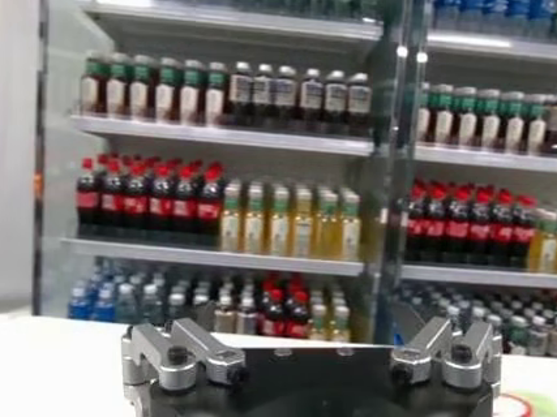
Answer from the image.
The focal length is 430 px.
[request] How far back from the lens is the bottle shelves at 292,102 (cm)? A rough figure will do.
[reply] approx. 125 cm
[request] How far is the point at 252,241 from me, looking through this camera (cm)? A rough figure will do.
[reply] approx. 126 cm
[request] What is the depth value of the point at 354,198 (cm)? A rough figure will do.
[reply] approx. 127 cm
